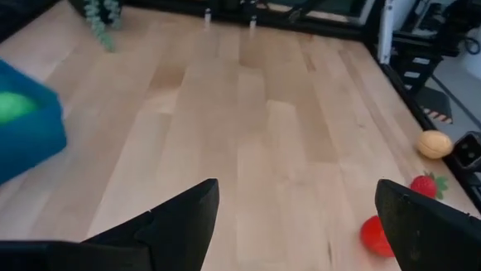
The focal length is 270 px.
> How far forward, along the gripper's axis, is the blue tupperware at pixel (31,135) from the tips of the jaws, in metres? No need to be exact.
0.16
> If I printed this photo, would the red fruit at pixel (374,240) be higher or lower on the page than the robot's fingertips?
lower
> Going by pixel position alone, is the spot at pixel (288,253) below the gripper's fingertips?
yes
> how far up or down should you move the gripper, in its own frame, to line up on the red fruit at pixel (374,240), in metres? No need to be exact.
down 0.13
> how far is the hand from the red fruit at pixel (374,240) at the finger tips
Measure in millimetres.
208
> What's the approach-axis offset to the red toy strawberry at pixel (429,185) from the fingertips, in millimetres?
202
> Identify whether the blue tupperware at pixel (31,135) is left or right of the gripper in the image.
left
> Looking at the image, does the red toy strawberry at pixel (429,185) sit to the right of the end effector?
yes
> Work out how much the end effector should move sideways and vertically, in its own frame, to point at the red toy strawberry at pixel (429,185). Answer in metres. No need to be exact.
right 0.19; down 0.11
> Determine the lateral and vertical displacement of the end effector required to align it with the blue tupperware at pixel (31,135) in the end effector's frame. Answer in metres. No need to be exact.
left 0.25; down 0.03
